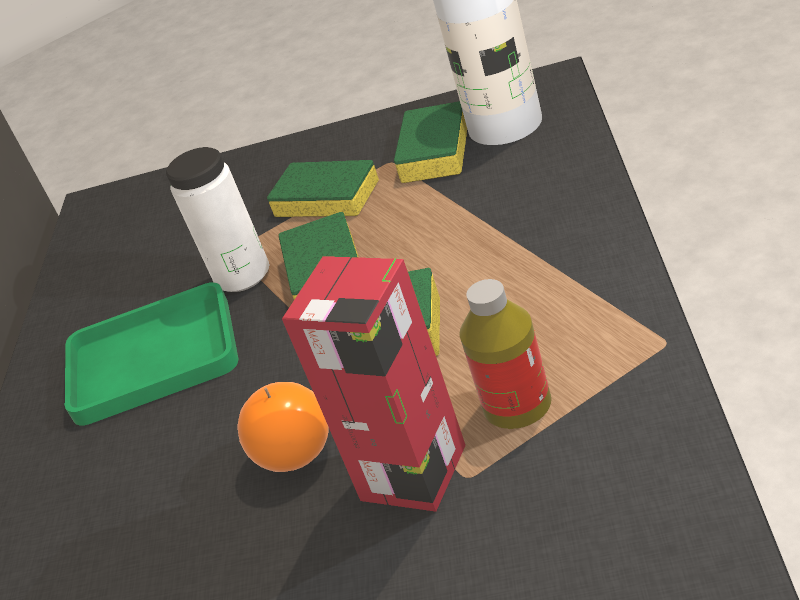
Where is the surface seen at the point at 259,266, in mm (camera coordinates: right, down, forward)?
(-149, -35, 1214)

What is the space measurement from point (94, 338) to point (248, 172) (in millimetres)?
314

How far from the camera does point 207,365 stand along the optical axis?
3.641ft

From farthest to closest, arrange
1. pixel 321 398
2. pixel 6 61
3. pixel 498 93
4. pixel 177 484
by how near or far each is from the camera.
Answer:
1. pixel 6 61
2. pixel 498 93
3. pixel 177 484
4. pixel 321 398

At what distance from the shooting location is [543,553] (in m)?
0.853

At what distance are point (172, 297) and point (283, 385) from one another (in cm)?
28.9

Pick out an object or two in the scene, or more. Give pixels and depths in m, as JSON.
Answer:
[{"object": "jar", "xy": [217, 219], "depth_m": 1.161}, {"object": "box", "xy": [377, 379], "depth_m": 0.827}]

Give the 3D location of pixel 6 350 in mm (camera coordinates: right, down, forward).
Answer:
(-446, 57, 1299)

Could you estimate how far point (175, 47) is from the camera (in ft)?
11.139

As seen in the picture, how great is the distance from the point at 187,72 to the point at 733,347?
1.938 meters

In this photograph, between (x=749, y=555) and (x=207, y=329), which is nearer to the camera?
(x=749, y=555)

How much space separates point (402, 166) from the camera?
4.221 ft

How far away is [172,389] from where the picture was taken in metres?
1.116

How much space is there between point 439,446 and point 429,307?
0.584ft

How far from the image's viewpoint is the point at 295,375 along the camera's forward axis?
1091 millimetres

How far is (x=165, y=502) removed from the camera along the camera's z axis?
3.292 feet

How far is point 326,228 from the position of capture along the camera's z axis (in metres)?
1.208

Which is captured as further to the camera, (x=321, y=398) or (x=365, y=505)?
(x=365, y=505)
